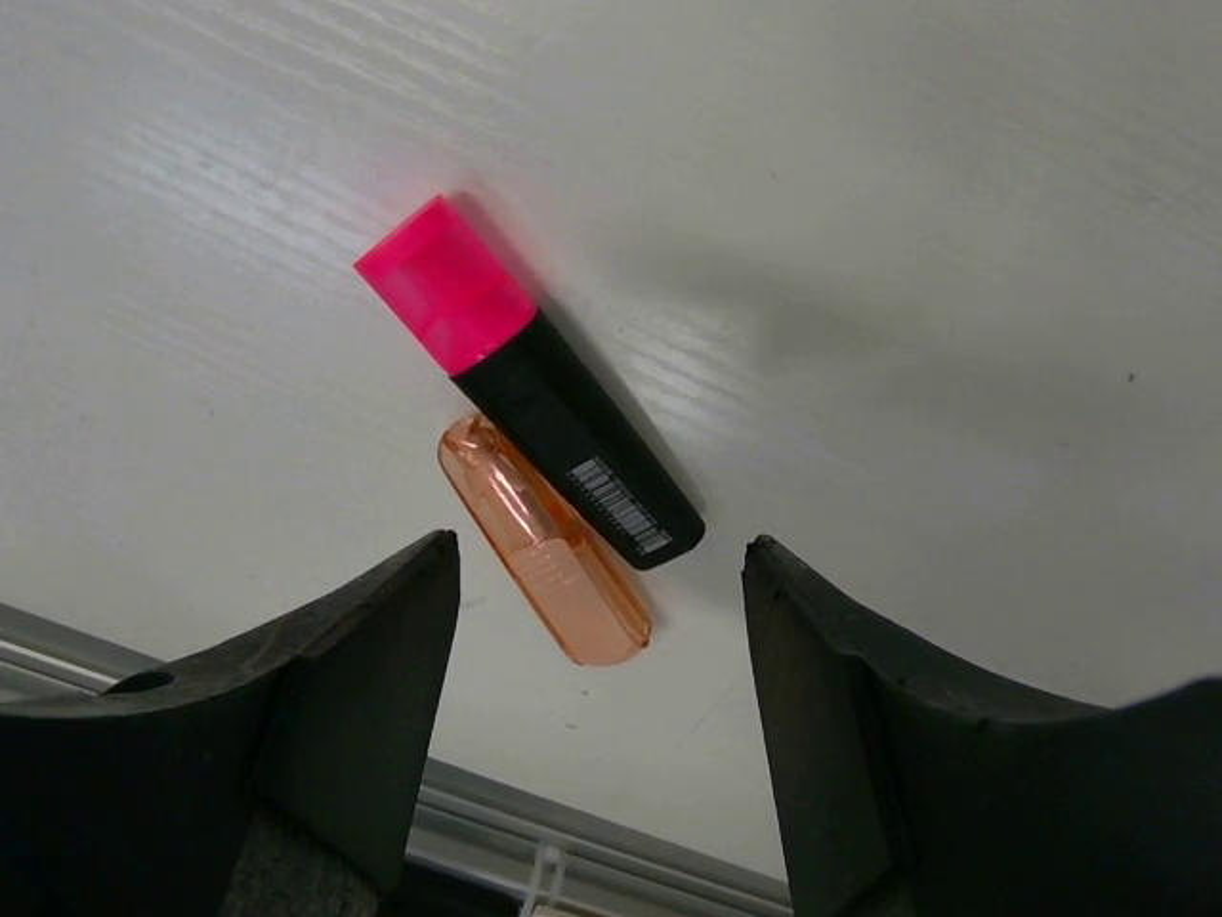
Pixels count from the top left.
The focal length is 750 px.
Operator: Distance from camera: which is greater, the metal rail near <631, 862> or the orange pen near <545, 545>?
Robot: metal rail
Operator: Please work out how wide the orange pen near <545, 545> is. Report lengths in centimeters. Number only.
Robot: 2.4
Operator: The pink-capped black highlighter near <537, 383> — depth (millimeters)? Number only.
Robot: 168
